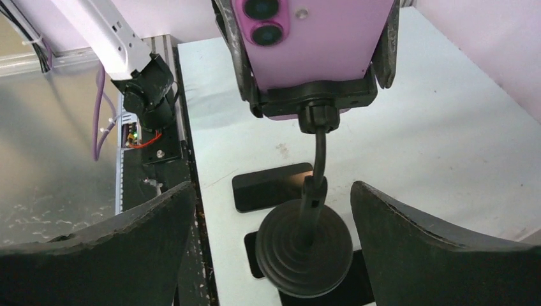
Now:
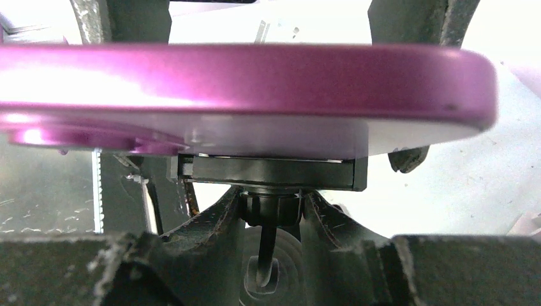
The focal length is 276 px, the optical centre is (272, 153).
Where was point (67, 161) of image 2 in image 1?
[96, 166]
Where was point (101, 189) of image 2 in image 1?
[122, 190]
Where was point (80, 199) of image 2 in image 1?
[104, 198]
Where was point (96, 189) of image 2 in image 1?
[118, 190]
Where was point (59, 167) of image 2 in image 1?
[88, 170]
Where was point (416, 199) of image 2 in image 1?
hidden
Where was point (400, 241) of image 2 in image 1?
on the gripper
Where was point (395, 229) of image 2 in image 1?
hidden
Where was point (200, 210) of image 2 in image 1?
[205, 212]
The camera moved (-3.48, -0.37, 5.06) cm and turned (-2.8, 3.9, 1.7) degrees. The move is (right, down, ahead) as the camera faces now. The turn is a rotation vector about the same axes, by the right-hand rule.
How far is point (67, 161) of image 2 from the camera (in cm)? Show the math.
Match in image 1: (96, 166)
Lens distortion: small
Corrected for the turn = (96, 166) rotated by (2.8, -3.9, -1.7) degrees = (69, 159)
Shift in x = 69 - 67 = 2 px, too small to triangulate
Depth by eye: about 43.3 cm
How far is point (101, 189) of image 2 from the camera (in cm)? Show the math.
Match in image 1: (122, 190)
Lens distortion: small
Corrected for the turn = (122, 190) rotated by (2.8, -3.9, -1.7) degrees = (99, 182)
Shift in y = 182 - 189 = -7 px, too small to triangulate
Depth by eye: about 40.9 cm
